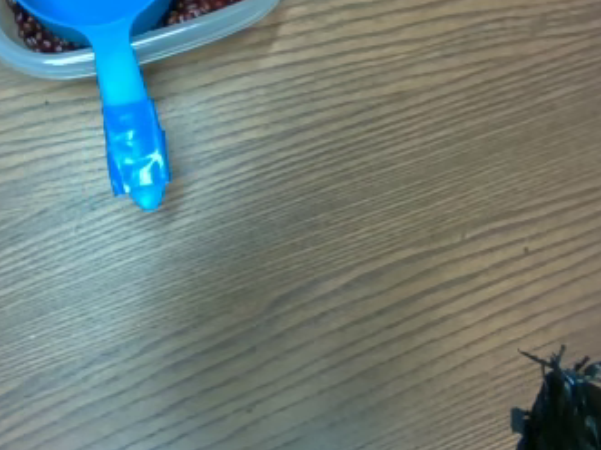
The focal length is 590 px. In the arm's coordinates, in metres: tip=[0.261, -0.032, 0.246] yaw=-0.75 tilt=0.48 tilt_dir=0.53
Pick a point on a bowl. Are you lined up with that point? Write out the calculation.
Bowl: at (173, 44)
Spot straight below the gripper: (187, 259)
Offset right in the picture ≈ -0.010 m
Offset up in the picture ≈ 0.111 m
Picture right, in the arm's axes = (cos(yaw), sin(yaw)) = (cos(-0.75), sin(-0.75)) = (0.732, -0.682)
Picture up, in the arm's axes = (-sin(yaw), cos(yaw)) = (0.682, 0.732)
Move = offset right · picture right + offset up · picture up = -0.010 · (0.732, -0.682) + 0.111 · (0.682, 0.732) = (0.068, 0.088) m
Goal = tip + move = (0.261, -0.032) + (0.068, 0.088) = (0.329, 0.056) m
Length of the move = √(0.068² + 0.088²) = 0.111 m
Lined up (within 0.02 m)? 0.111 ≥ 0.02, so no
